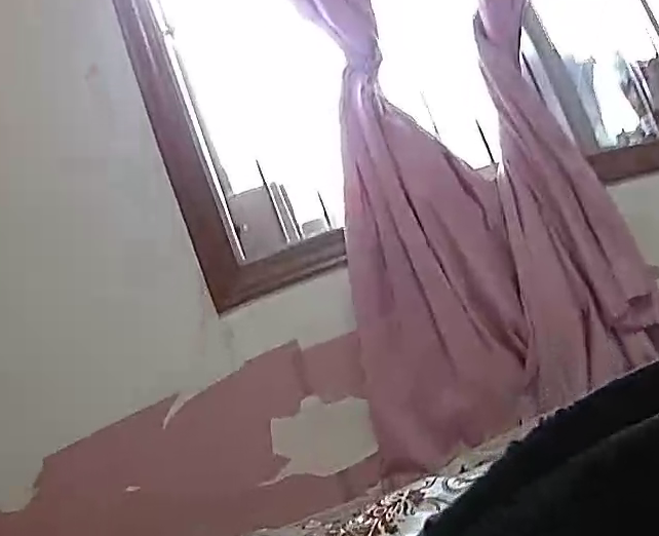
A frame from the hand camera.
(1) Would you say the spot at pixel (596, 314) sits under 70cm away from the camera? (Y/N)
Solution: N
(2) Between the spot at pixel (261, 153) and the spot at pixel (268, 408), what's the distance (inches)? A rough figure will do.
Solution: Estimated: 22in.
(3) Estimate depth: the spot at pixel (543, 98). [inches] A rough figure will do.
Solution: 55in, roughly.
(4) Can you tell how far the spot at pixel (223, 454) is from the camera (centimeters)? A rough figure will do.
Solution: Roughly 132cm.
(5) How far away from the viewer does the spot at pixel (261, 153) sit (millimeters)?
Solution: Roughly 1418mm.
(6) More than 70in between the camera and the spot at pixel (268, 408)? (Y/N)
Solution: N
